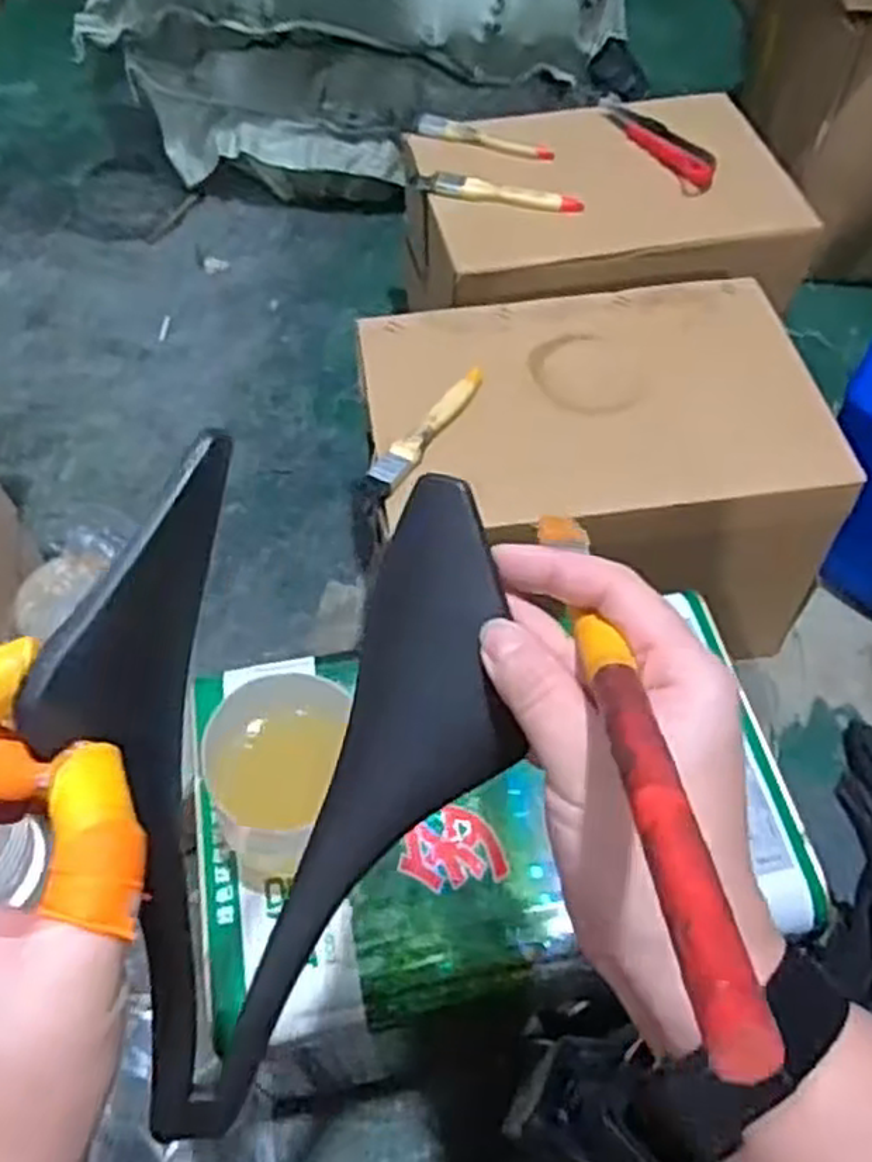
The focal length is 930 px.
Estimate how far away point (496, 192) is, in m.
0.886
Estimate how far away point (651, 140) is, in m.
0.921
